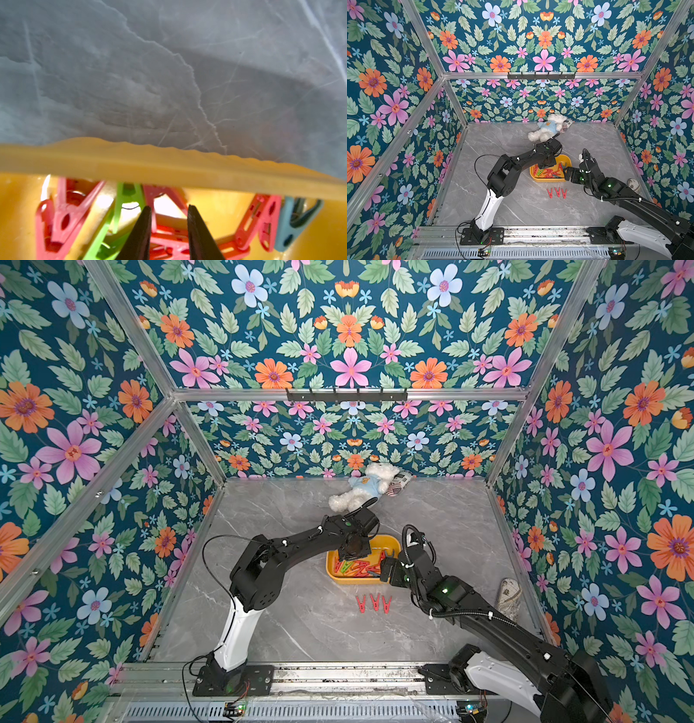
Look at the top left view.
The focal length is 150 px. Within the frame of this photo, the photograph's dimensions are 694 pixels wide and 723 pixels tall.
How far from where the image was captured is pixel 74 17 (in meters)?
0.086

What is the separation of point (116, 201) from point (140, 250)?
0.154ft

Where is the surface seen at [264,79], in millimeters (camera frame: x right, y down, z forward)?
(70, -37, 113)

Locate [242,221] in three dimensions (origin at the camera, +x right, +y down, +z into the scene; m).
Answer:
(0.058, 0.072, 0.121)

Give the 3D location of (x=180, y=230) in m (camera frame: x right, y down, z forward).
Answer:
(0.005, 0.074, 0.113)

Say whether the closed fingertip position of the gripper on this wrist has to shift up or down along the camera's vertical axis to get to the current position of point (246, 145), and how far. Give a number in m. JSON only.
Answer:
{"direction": "up", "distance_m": 0.039}

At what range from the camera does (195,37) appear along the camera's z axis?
0.100 metres

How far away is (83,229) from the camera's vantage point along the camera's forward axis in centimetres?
10.2

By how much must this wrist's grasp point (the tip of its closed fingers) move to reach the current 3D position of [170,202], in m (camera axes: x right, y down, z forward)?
(-0.002, 0.000, 0.014)

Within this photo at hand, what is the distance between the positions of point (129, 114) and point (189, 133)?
0.045m

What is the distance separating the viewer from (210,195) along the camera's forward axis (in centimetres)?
11.5

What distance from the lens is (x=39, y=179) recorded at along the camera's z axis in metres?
0.088

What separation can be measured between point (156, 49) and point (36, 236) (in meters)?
0.137

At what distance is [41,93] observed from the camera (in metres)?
0.090

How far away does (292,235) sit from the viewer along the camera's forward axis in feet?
0.383

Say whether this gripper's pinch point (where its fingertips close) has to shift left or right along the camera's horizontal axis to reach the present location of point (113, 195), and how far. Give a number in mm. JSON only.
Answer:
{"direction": "left", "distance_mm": 41}

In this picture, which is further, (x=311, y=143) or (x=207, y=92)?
(x=311, y=143)

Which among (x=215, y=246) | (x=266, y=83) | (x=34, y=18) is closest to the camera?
(x=215, y=246)

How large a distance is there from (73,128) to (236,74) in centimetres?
12.1

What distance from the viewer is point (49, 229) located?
0.093m

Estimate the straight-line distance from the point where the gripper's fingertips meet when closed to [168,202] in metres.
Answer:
0.014

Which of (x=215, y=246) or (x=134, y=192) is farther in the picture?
(x=134, y=192)

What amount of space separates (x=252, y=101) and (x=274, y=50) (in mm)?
39

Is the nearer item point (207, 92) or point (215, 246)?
point (215, 246)

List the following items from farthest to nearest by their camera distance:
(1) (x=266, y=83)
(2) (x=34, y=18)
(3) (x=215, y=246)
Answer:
(1) (x=266, y=83)
(2) (x=34, y=18)
(3) (x=215, y=246)

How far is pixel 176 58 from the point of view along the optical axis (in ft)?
0.328

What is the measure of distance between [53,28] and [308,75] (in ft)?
0.605
